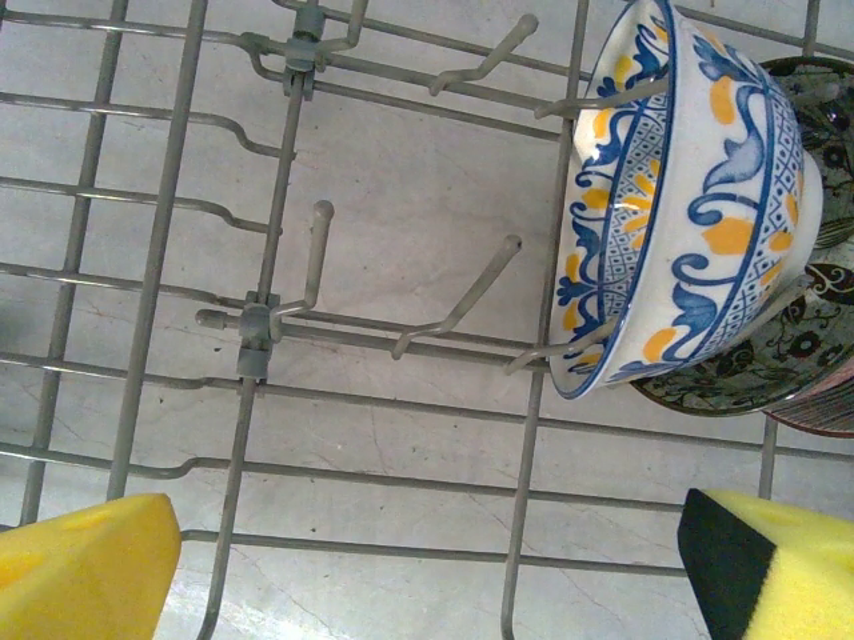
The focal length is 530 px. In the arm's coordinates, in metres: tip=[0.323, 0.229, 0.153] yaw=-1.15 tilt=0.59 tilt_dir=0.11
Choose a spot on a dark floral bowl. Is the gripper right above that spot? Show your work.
Dark floral bowl: at (795, 350)
Spot straight below the gripper: (364, 433)
Gap right in the picture ≈ 0.148 m
Gap up in the picture ≈ 0.032 m
Picture right, in the arm's axes = (cos(yaw), sin(yaw)) = (cos(-1.15), sin(-1.15)) = (0.408, -0.913)
Picture up, in the arm's axes = (-sin(yaw), cos(yaw)) = (0.913, 0.408)
Move = gap right × picture right + gap up × picture up = 0.148 × (0.408, -0.913) + 0.032 × (0.913, 0.408) = (0.090, -0.122) m
New position = tip + move = (0.323, 0.229) + (0.090, -0.122) = (0.413, 0.107) m
Distance to move = √(0.090² + (-0.122)²) = 0.152 m
Lined up (within 0.02 m)? 0.152 ≥ 0.02, so no
